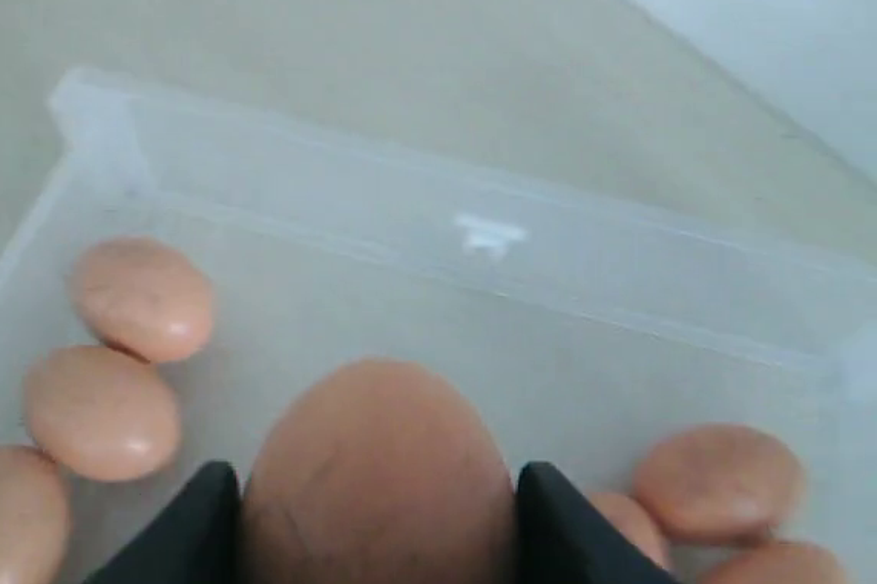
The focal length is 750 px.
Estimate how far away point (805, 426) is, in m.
0.308
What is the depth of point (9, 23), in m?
0.380
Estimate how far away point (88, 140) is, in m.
0.287
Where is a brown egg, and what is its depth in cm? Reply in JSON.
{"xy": [101, 410], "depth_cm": 24.6}
